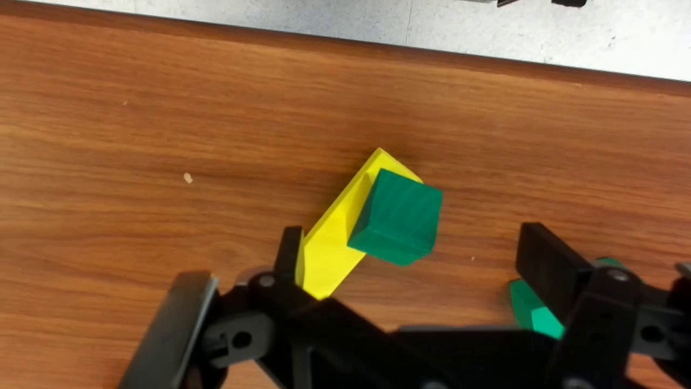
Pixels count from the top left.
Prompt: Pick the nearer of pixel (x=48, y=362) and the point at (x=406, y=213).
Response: Closer: the point at (x=406, y=213)

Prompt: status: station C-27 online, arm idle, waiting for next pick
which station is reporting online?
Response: C-27

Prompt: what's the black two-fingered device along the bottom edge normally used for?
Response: It's used for grasping and picking up objects.

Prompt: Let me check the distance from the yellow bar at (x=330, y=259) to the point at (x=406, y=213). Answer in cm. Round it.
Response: 6 cm or so.

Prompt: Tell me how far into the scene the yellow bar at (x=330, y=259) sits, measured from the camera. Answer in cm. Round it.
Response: Approximately 23 cm.

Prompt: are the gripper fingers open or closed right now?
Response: open

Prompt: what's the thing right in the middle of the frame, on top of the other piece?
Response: It's a green block.

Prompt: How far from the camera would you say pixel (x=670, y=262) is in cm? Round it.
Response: The depth is 25 cm.

